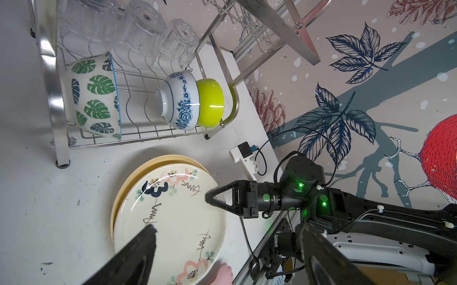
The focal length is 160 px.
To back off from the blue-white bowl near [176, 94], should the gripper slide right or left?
Right.
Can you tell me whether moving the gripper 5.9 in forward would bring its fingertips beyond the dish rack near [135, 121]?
No.
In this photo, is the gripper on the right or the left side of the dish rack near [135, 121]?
Right.
